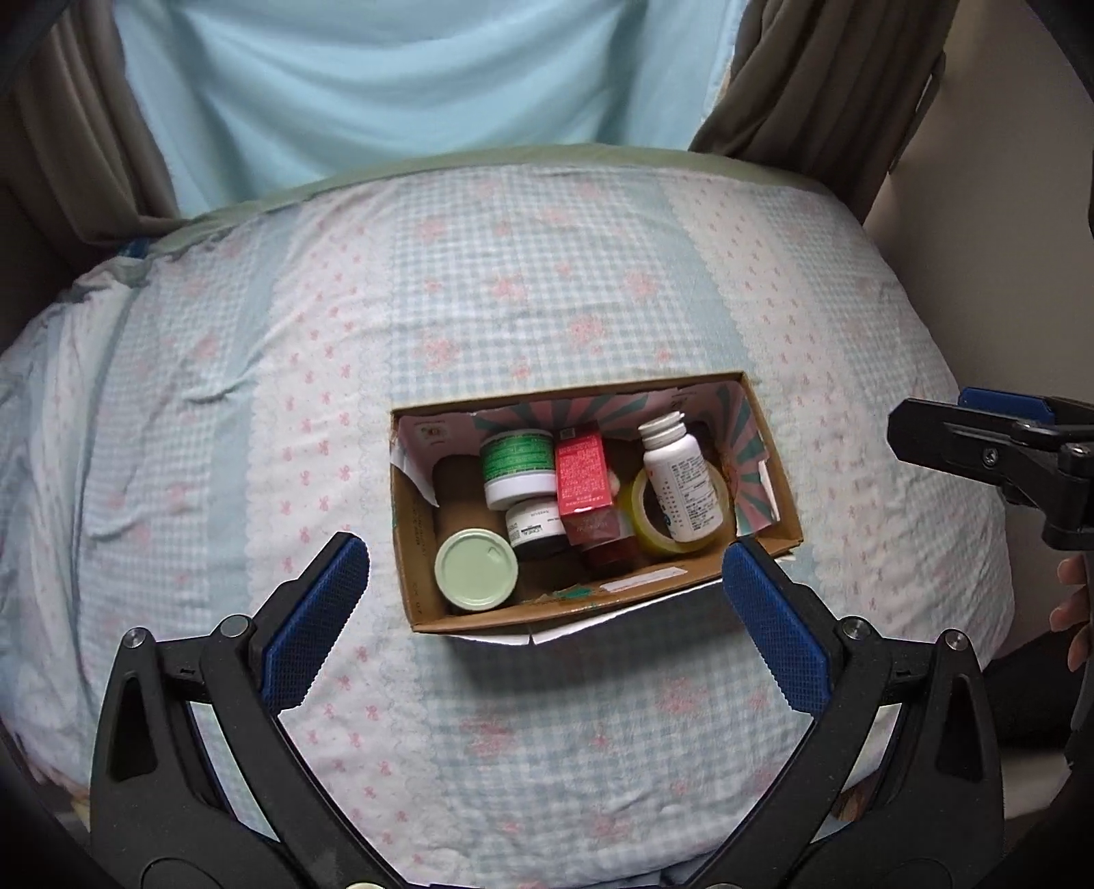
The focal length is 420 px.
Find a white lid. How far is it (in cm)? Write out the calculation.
Pixel: (511, 489)
Endpoints: (485, 499), (556, 477)
Apparent span = sqrt((556 - 485)^2 + (499 - 477)^2) = 74 px
True span: about 6.1 cm
Distance = focal length * true span / apparent span = 420 * 6.1 / 74 = 34.6 cm
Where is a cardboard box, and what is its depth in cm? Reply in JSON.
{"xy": [712, 396], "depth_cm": 38.8}
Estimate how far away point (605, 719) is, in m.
0.309
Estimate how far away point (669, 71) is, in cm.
67.1
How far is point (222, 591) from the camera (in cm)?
31.9
